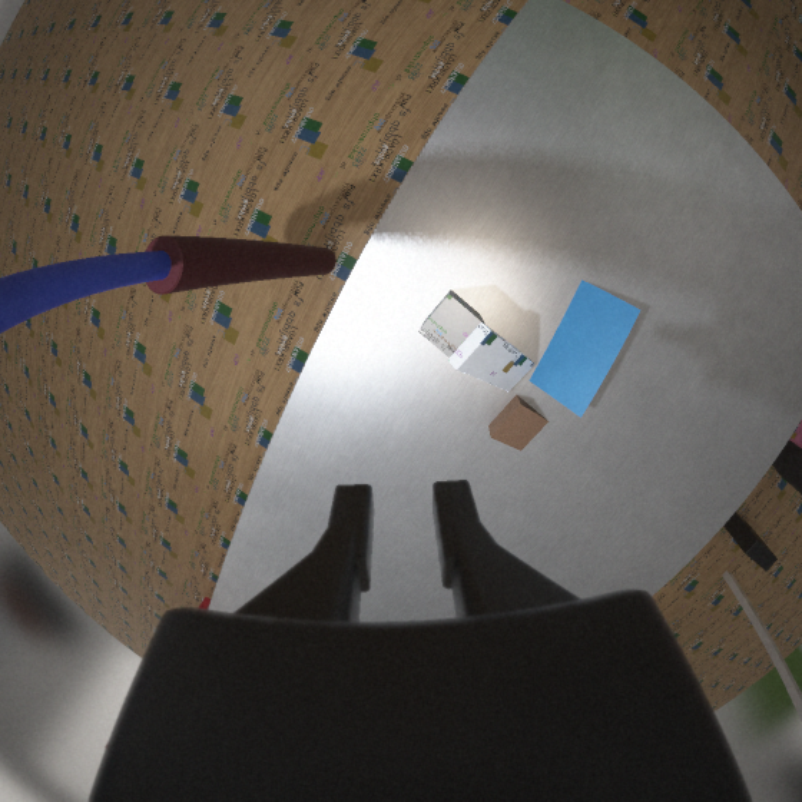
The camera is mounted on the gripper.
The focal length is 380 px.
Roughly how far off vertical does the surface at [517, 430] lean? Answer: 58°
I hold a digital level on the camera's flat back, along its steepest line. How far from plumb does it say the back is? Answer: 68°
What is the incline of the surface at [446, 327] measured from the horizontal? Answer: 0°
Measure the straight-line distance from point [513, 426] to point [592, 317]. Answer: 165 mm
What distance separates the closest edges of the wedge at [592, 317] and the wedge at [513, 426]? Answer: 24 mm
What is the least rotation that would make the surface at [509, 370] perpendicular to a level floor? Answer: 38°
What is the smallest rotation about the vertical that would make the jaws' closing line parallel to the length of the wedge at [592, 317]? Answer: 64°
